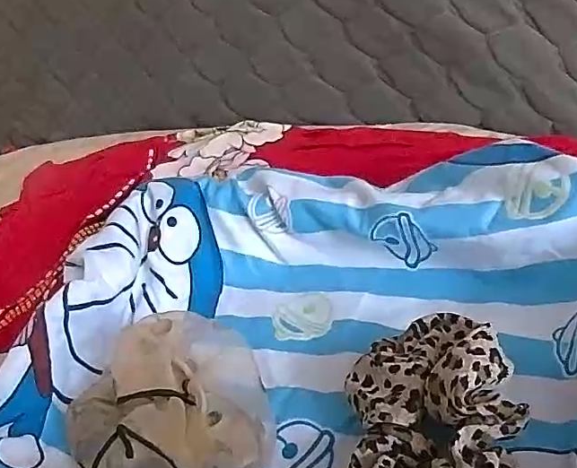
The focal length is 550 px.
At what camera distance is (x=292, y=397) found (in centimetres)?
24.3

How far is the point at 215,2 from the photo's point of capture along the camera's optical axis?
515 mm

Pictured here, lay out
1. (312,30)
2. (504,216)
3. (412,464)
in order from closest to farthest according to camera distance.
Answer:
(412,464) → (504,216) → (312,30)

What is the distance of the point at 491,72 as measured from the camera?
45.5 centimetres

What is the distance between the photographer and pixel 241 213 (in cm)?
33.0

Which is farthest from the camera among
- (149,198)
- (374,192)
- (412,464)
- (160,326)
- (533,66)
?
(533,66)

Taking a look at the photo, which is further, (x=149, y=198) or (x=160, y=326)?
(x=149, y=198)

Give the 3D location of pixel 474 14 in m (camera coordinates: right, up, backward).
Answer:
(0.146, 0.199, -0.440)

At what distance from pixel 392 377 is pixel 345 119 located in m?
0.36

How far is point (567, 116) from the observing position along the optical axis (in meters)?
0.45

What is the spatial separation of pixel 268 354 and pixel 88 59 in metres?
0.47

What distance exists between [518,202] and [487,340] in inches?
3.48

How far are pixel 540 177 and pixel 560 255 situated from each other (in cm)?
4.0

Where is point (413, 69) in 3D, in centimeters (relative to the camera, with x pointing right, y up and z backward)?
(10.4, 15.3, -48.1)

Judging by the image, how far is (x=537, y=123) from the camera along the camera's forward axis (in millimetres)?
458

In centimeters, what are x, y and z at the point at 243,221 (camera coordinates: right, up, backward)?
(-2.7, 0.8, -33.0)

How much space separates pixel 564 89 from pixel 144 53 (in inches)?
16.31

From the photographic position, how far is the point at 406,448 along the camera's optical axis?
0.19 meters

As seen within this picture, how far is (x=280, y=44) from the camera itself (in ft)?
1.69

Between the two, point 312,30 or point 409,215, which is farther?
point 312,30

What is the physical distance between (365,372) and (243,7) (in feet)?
1.35

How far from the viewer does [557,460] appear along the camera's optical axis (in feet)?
0.61

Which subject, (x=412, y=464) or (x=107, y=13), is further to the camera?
(x=107, y=13)
